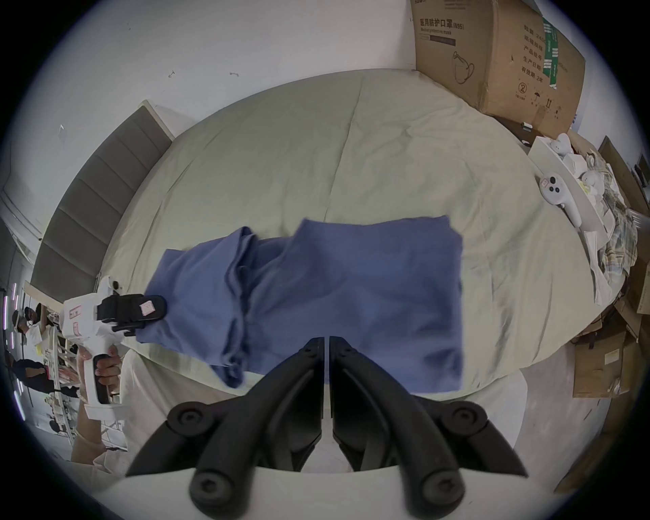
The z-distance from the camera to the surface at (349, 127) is 0.35m.
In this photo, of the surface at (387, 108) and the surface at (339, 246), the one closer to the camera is the surface at (339, 246).
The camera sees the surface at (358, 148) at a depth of 0.31m.
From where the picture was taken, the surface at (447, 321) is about 0.16m away.
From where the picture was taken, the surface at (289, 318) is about 0.20m away.
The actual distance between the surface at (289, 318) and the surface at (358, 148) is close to 0.30m.
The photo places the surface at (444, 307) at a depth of 0.17m.
